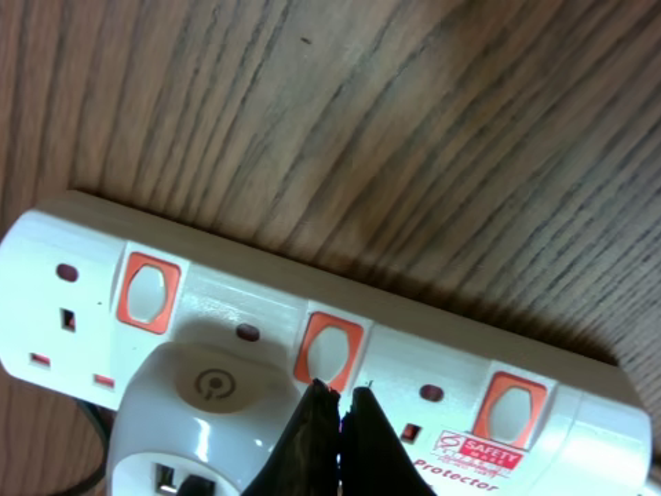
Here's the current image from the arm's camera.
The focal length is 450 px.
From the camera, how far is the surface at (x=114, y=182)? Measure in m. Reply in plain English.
The surface at (x=114, y=182) is at a depth of 0.140 m.

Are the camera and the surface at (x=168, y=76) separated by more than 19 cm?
No

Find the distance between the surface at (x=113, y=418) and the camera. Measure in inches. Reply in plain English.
The surface at (x=113, y=418) lies at roughly 7.5 in from the camera.

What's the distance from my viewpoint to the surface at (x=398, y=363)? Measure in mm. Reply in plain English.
In this image, the depth of the surface at (x=398, y=363) is roughly 123 mm.

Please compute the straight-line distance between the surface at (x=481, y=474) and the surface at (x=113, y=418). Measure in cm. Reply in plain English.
The Euclidean distance from the surface at (x=481, y=474) to the surface at (x=113, y=418) measures 14.8 cm.

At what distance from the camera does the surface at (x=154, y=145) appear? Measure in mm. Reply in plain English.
Measured from the camera, the surface at (x=154, y=145) is 132 mm away.

